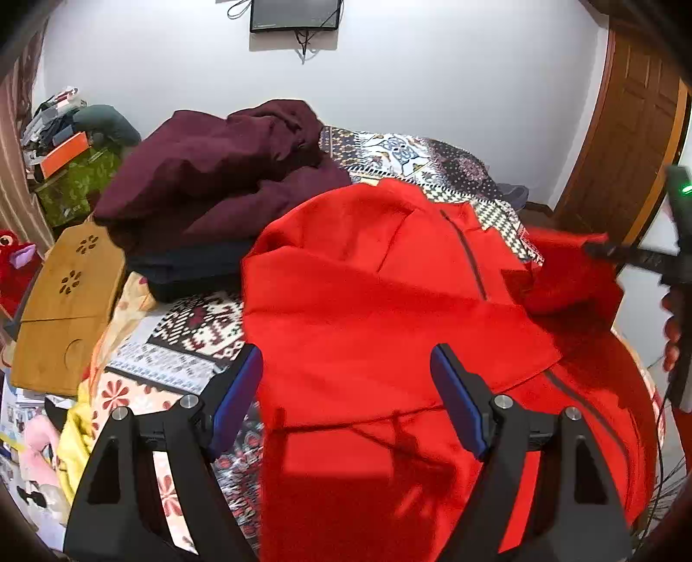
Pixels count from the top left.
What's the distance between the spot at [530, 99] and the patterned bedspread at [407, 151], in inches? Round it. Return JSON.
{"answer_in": 53}

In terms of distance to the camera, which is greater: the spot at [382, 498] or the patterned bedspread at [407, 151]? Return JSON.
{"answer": "patterned bedspread at [407, 151]"}

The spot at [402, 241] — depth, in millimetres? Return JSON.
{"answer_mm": 322}

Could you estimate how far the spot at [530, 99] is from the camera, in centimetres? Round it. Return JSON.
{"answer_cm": 105}

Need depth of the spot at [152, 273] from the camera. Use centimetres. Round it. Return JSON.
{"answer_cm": 23}

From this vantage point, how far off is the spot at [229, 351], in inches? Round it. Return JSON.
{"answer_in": 10}

